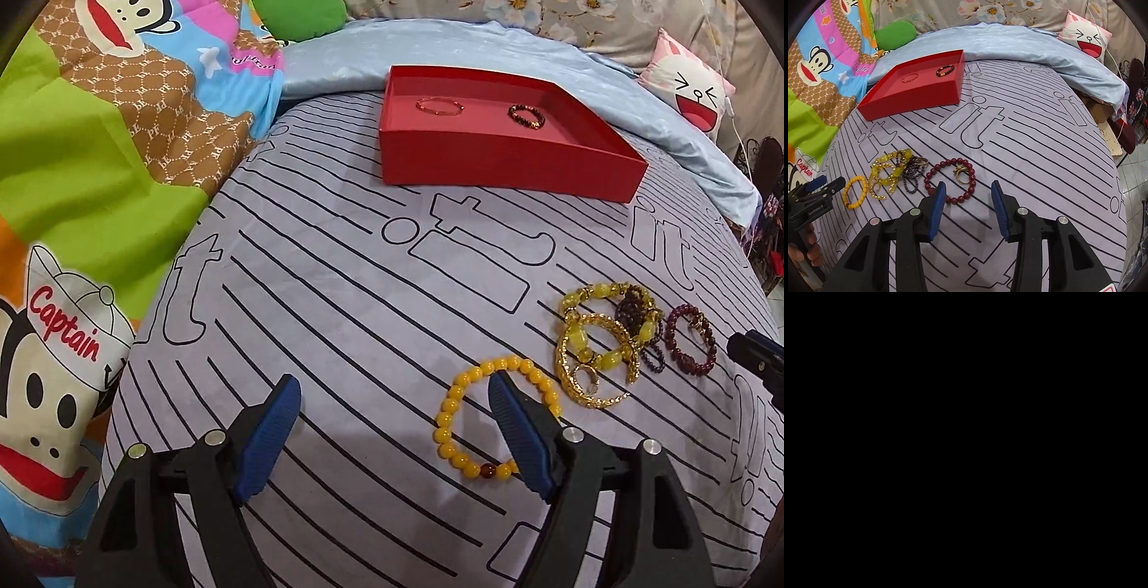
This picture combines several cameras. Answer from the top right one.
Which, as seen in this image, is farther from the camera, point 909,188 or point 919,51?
point 919,51

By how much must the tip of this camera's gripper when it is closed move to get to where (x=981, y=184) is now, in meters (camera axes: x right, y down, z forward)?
(0.014, 0.003, 0.030)

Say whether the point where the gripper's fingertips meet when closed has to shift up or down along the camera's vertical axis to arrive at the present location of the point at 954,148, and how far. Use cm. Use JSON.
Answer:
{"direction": "up", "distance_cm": 4.0}

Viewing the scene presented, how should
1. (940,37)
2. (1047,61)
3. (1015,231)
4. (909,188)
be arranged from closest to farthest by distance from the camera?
(1015,231)
(909,188)
(1047,61)
(940,37)

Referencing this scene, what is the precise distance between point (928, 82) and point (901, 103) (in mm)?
122

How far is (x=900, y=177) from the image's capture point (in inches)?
6.99

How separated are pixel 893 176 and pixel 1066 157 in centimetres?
23.6

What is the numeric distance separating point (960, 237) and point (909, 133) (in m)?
0.18

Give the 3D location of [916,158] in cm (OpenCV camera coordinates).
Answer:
(-7.4, 1.0, 18.8)

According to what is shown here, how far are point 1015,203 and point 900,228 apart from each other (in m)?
0.07

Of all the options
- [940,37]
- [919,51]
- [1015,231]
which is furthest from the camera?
[940,37]

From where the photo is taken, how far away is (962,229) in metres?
0.13

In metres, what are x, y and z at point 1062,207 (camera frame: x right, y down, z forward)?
(0.110, 0.066, 0.125)

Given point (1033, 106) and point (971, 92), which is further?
point (971, 92)

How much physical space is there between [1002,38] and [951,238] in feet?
2.40

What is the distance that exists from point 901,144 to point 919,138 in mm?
33

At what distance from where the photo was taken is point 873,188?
0.17 metres

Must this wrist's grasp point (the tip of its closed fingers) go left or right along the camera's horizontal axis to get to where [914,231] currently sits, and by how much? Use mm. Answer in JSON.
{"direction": "left", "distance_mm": 30}

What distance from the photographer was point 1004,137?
0.19 m

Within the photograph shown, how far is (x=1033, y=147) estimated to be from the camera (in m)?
0.18

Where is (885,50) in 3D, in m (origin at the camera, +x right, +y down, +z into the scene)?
(-0.596, -0.731, 0.669)

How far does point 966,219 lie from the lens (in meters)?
0.14

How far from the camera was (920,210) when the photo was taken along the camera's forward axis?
0.07m

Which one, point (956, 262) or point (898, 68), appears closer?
point (956, 262)

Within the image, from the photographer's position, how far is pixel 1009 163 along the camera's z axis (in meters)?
0.17

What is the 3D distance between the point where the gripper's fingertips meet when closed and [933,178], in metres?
0.06

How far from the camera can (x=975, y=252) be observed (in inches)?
4.52
